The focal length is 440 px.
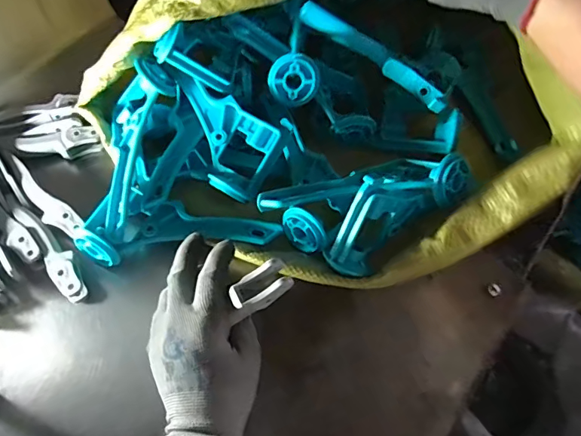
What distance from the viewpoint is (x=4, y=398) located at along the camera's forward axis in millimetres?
324

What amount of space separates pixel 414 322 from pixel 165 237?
23.2cm

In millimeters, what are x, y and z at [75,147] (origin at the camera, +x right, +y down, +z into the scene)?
(-214, -70, 421)

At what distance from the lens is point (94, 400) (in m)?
0.333

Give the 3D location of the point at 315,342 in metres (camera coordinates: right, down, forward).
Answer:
(0.019, 0.105, 0.370)

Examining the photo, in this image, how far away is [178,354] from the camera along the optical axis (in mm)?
296

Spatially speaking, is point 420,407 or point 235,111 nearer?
point 420,407

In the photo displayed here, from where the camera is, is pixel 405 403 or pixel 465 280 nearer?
pixel 405 403

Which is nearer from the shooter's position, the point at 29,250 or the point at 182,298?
the point at 182,298

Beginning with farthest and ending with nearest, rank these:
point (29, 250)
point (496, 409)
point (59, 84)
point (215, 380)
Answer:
1. point (496, 409)
2. point (59, 84)
3. point (29, 250)
4. point (215, 380)

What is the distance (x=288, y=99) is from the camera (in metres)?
0.422

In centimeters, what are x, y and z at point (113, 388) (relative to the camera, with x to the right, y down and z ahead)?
(-14.5, 14.0, 34.0)

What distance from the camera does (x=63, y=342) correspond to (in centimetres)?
35.1

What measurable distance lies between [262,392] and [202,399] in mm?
69

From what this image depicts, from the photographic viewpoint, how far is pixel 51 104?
1.430 ft

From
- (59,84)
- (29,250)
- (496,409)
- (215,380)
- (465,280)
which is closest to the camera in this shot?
(215,380)

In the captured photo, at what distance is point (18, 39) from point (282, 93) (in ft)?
0.930

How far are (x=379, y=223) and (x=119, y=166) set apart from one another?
0.780 feet

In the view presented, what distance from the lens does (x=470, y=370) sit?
0.380m

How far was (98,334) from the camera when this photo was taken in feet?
1.173

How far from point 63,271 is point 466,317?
34.9 centimetres

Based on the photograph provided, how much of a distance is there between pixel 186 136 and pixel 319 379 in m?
0.250

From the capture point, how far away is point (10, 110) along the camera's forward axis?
435 mm
